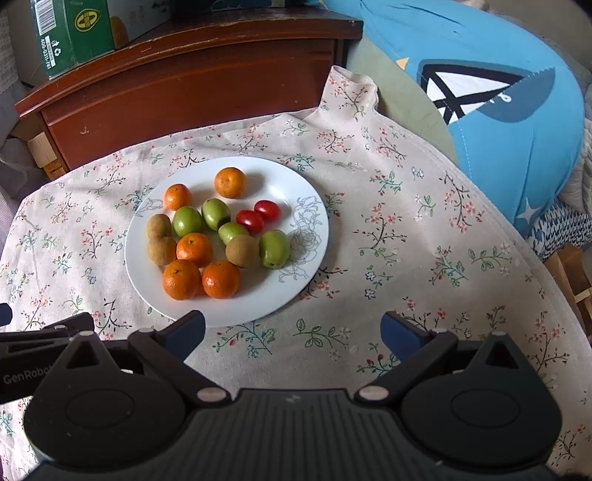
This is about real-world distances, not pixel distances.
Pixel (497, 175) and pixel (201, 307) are 0.259 metres apart.
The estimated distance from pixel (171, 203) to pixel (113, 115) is 0.184 metres.
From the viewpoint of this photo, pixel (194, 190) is 0.293 metres away.
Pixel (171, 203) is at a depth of 0.262 metres.
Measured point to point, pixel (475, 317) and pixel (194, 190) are 0.322 metres apart.
